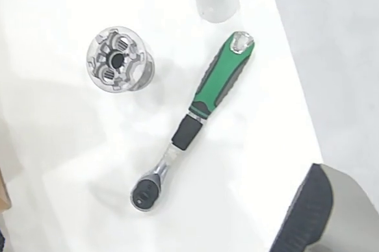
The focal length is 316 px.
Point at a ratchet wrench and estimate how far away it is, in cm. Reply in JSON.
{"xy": [198, 117], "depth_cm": 31.3}
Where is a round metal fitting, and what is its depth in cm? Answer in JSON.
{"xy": [121, 61], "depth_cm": 28.7}
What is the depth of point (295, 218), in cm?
9.2
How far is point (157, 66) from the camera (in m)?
0.334
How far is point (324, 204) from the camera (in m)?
0.085
